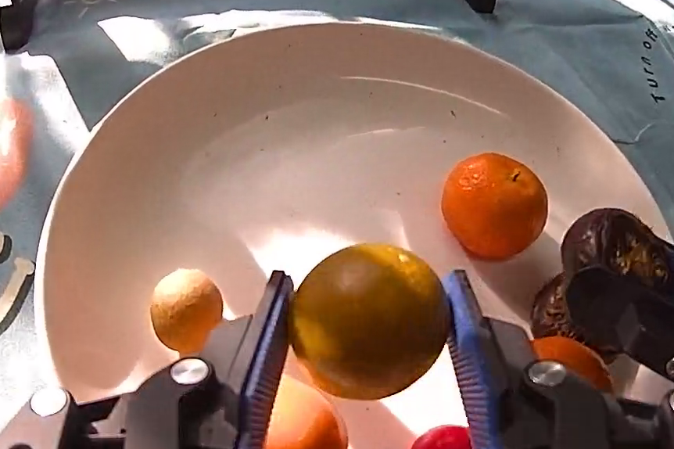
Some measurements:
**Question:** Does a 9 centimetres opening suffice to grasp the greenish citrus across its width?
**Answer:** Yes

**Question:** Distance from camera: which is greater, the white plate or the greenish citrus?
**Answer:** Farther: the white plate

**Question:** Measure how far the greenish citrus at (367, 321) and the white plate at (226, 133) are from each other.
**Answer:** Roughly 13.5 centimetres.

